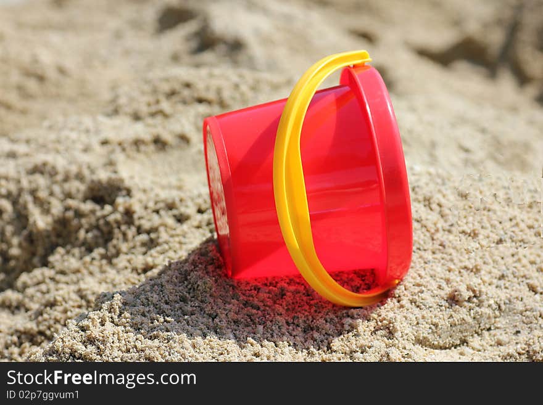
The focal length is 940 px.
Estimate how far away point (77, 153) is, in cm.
74.0
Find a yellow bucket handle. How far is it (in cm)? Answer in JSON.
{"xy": [295, 184], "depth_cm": 55.3}
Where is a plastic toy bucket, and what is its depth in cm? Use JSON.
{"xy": [320, 193], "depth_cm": 56.3}
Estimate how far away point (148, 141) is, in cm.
76.4
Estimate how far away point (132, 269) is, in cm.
64.4
